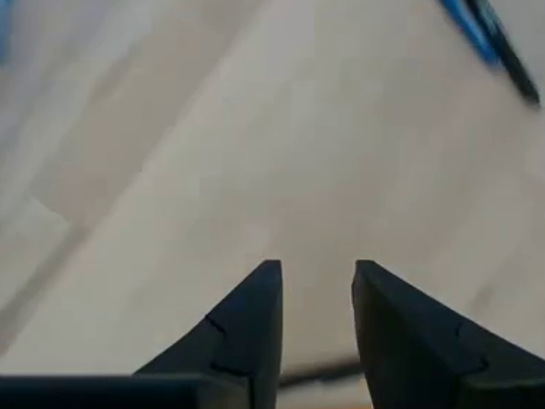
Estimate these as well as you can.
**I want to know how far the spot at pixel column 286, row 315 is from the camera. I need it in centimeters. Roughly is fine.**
31cm

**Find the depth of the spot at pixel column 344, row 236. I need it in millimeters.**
311mm

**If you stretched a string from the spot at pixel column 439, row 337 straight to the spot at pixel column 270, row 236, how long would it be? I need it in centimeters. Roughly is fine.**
24cm

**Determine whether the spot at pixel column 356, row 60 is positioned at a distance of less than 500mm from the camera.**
Yes

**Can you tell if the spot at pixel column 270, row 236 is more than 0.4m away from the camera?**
No

